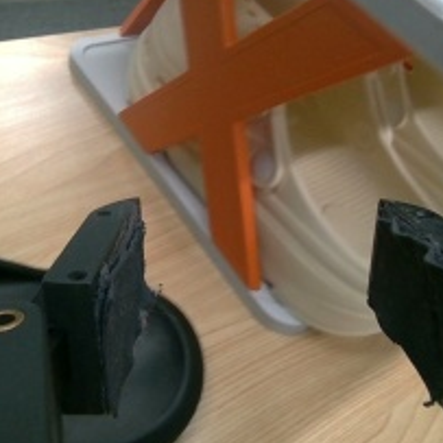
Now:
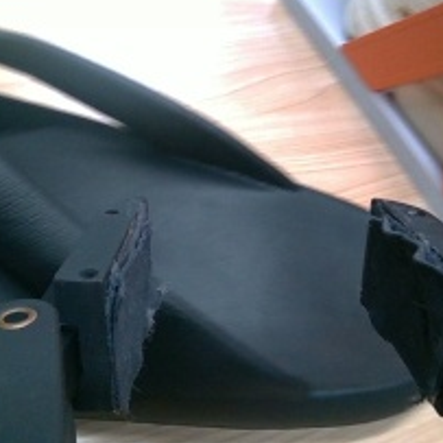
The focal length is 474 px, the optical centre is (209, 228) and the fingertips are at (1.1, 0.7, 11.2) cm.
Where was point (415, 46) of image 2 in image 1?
[170, 113]
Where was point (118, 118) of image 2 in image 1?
out of view
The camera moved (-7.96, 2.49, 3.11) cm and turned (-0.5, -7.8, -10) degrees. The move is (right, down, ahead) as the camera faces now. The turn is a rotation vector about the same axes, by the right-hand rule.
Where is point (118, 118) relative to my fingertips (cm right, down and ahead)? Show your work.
In image 1: out of view, so can't triangulate
Estimated depth ≈ 17.5 cm
Right of the camera = (x − centre x) × depth / focal length = (118 − 209) × 17.5 / 474 = -3.4 cm
Down from the camera = (y − centre y) × depth / focal length = (118 − 228) × 17.5 / 474 = -4.1 cm
Offset = (right, down, depth) − fingertips = (-3.4, -4.1, 17.5) − (1.1, 0.7, 11.2) = (-4.5, -4.8, 6.3) cm
If I closed now, would that point be between the fingertips? no
